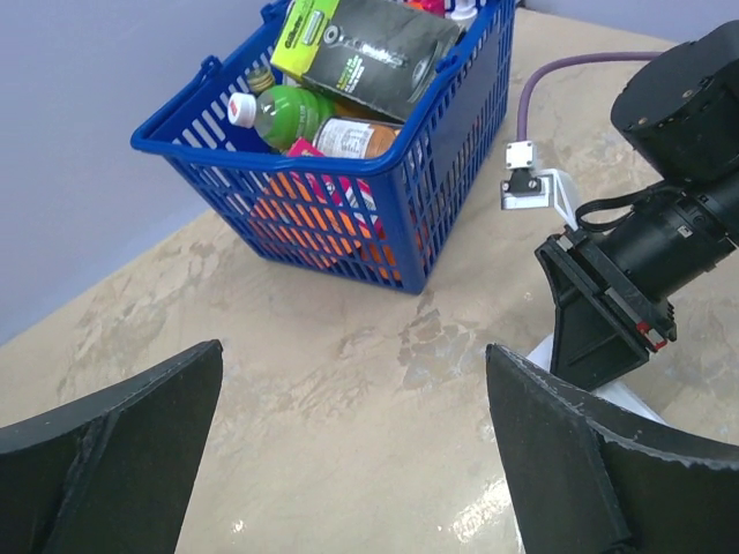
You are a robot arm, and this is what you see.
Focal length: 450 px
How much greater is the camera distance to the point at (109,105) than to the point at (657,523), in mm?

493 mm

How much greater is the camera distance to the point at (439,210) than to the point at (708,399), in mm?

107 mm

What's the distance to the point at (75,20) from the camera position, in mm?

491 mm

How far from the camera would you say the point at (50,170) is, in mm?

556 mm

